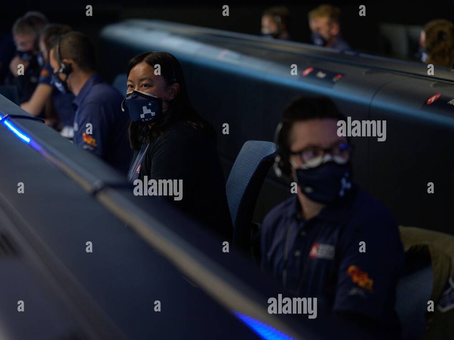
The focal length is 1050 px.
what's the real distance the eyeglasses @ 320,156 to the spot at pixel 58,335
Report lengths in m. Return JSON.
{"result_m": 0.8}
Relative to the camera, is the spot at pixel 58,335 nearer than the eyeglasses? Return JSON.
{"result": true}
What depth does the camera see the black over-ear headset @ 280,154 at? Report lengths in m. Return JSON.
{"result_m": 2.3}
Estimate how far the black over-ear headset @ 280,154 lies from the spot at pixel 111,261 in the physical scene. Report lengths in m. Return JSON.
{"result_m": 0.6}
Straight-line distance, the spot at pixel 89,216 to the spot at pixel 343,250? Report lengths in m. Return JSON.
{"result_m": 0.6}
So how far away from us is the spot at pixel 111,261 in this picture? Report lengths in m. Return JSON.
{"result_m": 1.8}
